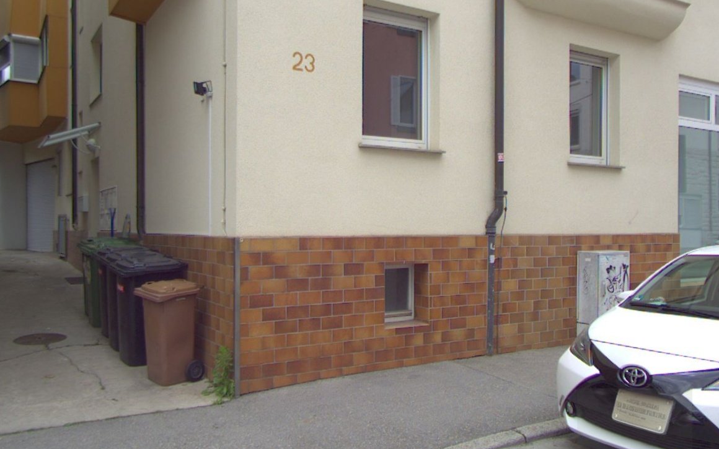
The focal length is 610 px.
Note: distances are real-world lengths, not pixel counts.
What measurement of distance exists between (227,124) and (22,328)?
13.3ft

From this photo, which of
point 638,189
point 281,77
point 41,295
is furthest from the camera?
point 41,295

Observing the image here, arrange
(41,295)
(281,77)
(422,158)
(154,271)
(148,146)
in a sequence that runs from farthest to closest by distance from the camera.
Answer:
(41,295), (148,146), (422,158), (154,271), (281,77)

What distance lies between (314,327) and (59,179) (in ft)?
41.4

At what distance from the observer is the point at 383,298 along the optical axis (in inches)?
261

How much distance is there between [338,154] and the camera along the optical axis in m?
6.01

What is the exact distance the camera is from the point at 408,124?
7.08 metres

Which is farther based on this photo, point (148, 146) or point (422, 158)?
point (148, 146)

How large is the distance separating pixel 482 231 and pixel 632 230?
2771mm

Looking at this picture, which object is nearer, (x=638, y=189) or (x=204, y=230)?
(x=204, y=230)

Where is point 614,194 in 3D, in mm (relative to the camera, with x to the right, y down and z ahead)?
(3393, -380, 8382)

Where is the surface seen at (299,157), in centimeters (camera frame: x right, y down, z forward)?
(-57, -60, 573)

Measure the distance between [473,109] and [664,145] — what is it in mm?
3644

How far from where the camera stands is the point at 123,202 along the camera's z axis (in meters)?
9.06

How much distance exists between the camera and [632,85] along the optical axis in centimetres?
861

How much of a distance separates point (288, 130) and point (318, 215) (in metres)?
0.82

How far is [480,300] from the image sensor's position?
689 cm

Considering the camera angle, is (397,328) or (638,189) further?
(638,189)

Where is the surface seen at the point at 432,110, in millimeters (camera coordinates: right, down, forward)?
(780, -1188, 6705)

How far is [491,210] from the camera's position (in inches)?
275

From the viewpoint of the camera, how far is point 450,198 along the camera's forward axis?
22.2 ft

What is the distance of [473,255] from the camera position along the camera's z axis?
6930mm

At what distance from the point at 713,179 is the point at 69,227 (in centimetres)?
1288
